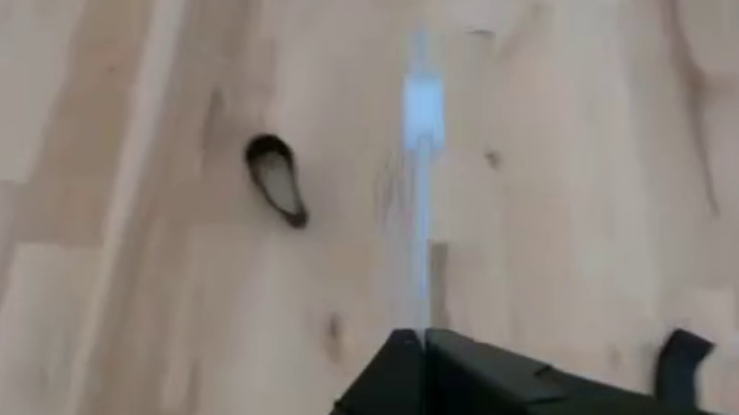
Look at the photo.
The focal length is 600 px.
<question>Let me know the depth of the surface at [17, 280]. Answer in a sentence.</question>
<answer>In this image, the depth of the surface at [17, 280] is roughly 30.6 centimeters.</answer>
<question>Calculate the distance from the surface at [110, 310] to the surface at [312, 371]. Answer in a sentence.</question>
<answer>Going straight from the surface at [110, 310] to the surface at [312, 371] covers 10.9 centimeters.</answer>
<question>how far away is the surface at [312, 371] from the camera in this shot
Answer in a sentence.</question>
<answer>The camera sees the surface at [312, 371] at a depth of 30.2 centimeters.</answer>
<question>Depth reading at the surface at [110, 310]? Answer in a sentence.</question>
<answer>The z-distance from the camera to the surface at [110, 310] is 30.4 centimeters.</answer>
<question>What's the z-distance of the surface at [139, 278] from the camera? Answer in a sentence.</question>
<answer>The z-distance from the camera to the surface at [139, 278] is 31.3 centimeters.</answer>
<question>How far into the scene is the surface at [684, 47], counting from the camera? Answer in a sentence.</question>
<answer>The distance between the lens and the surface at [684, 47] is 42.5 centimeters.</answer>
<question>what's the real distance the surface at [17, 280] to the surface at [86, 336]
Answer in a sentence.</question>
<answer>The 3D distance between the surface at [17, 280] and the surface at [86, 336] comes to 4.9 centimeters.</answer>
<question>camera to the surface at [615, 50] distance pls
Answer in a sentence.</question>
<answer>The surface at [615, 50] is at a depth of 41.6 centimeters.</answer>
